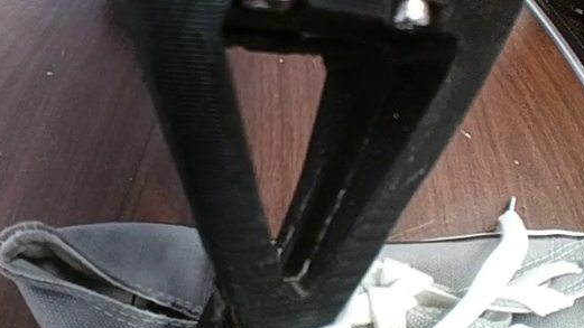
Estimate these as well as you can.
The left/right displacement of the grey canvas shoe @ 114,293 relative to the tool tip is 0.038 m left.
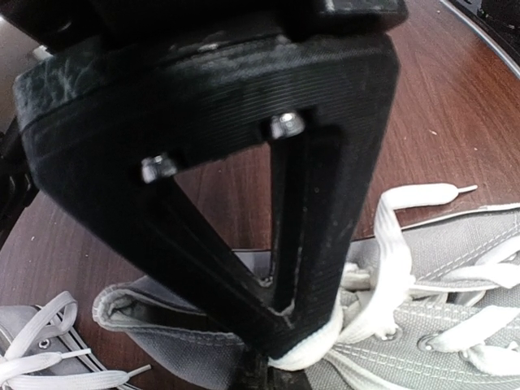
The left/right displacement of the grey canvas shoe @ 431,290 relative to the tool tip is 0.059 m right.
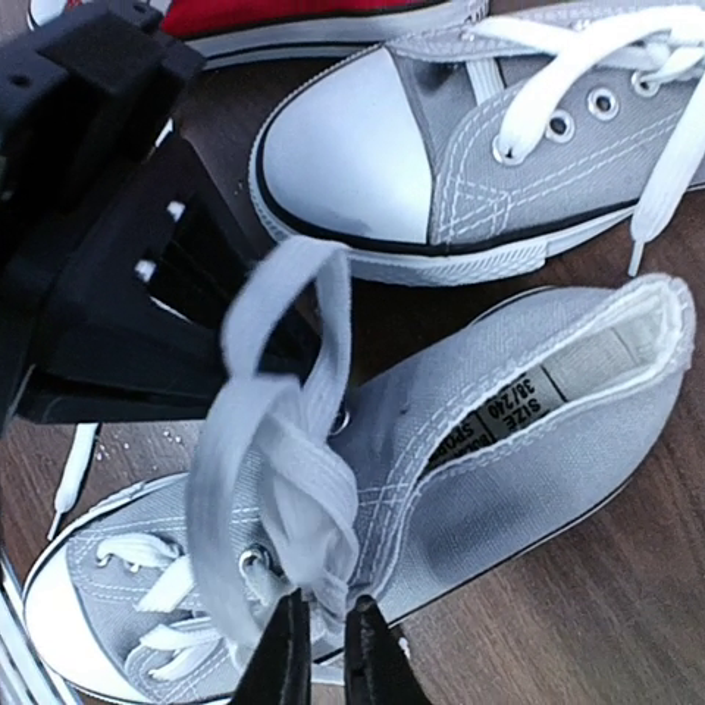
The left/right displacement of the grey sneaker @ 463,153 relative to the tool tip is 0.036 m right.
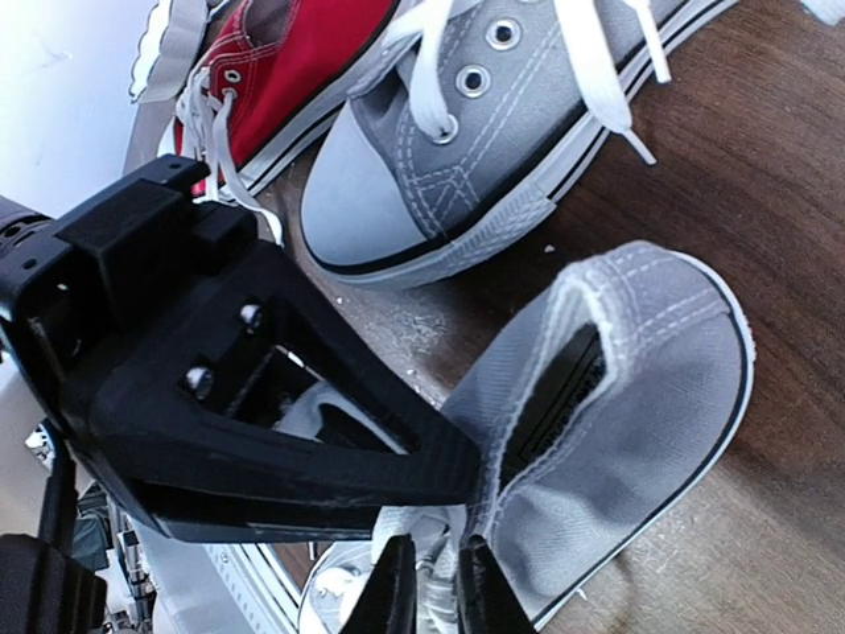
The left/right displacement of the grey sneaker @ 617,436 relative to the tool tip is 0.041 m right.
